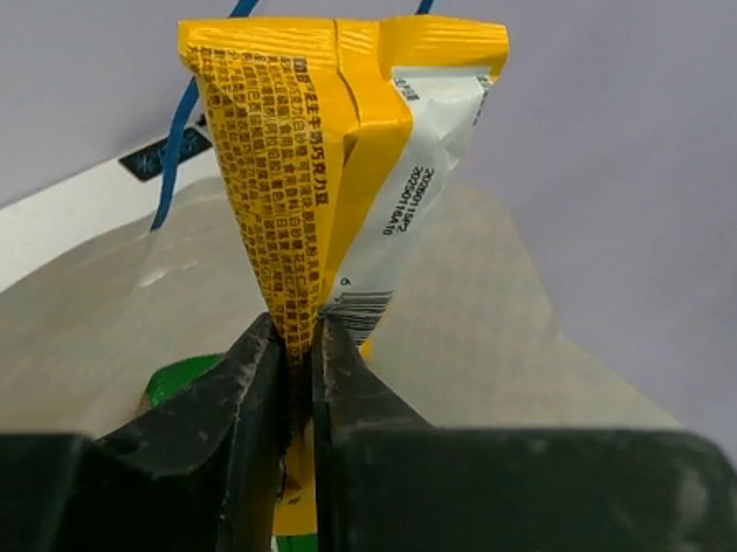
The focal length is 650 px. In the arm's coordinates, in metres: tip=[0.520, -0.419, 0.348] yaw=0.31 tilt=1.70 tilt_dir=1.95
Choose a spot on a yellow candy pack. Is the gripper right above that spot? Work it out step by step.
Yellow candy pack: pixel (341, 119)
Spot straight below the gripper: (299, 330)
Gap right in the picture ≈ -0.014 m (as if seen from straight overhead; perspective puts the point's pixel right of the landing spot)
Gap up in the picture ≈ 0.005 m
Picture right, in the arm's axes = (cos(yaw), sin(yaw)) = (cos(0.31), sin(0.31)) = (0.952, 0.305)
Picture up, in the arm's axes = (-sin(yaw), cos(yaw)) = (-0.305, 0.952)
Move = gap right · picture right + gap up · picture up = -0.014 · (0.952, 0.305) + 0.005 · (-0.305, 0.952) = (-0.015, 0.000) m
Target = tip + move = (0.520, -0.419) + (-0.015, 0.000) = (0.505, -0.419) m
Length of the move = √((-0.015)² + 0.000²) = 0.015 m
Lined up (within 0.02 m)? 0.015 < 0.02, so yes
